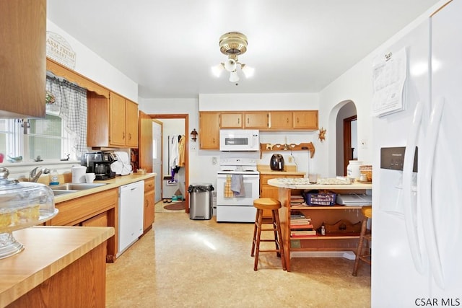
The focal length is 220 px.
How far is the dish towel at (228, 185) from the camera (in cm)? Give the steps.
Edges: (227, 175), (229, 197)
True size ≈ 38.9 cm
Size in the image = √((229 − 227)² + (197 − 175)²) = 22 px
Distance = focal length × true size / size in the image = 220 × 38.9 / 22 = 389.0 cm
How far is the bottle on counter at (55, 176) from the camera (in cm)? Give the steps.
Edges: (53, 169), (54, 185)
True size ≈ 16.7 cm
Size in the image = √((54 − 53)² + (185 − 169)²) = 16 px
Distance = focal length × true size / size in the image = 220 × 16.7 / 16 = 229.6 cm
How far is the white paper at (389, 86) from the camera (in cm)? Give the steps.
Edges: (390, 52), (389, 113)
True size ≈ 31.3 cm
Size in the image = √((390 − 389)² + (113 − 52)²) = 61 px
Distance = focal length × true size / size in the image = 220 × 31.3 / 61 = 112.9 cm
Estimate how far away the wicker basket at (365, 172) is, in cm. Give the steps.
Edges: (367, 164), (367, 181)
True size ≈ 19.1 cm
Size in the image = 181 − 164 = 17 px
Distance = focal length × true size / size in the image = 220 × 19.1 / 17 = 247.2 cm
